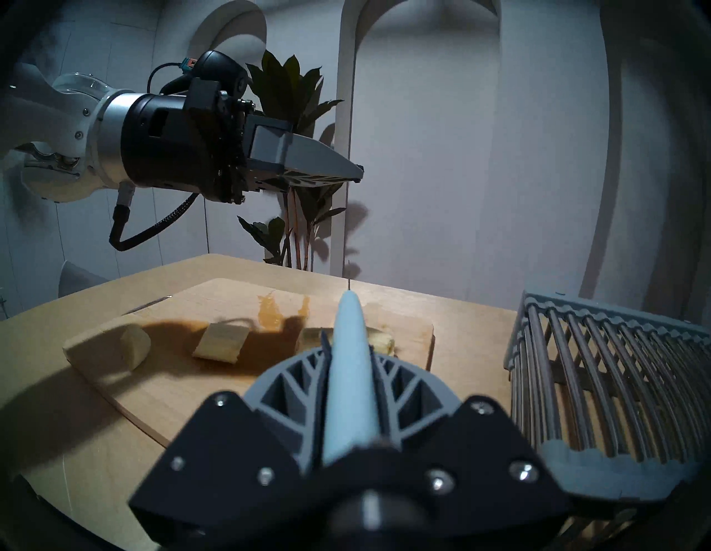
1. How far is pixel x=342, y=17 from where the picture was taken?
1.20 metres
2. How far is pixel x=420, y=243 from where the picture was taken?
1.57 metres
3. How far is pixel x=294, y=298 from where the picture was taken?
0.39 metres
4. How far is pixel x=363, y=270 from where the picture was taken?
1.76 metres
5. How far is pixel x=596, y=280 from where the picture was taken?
1.23 metres
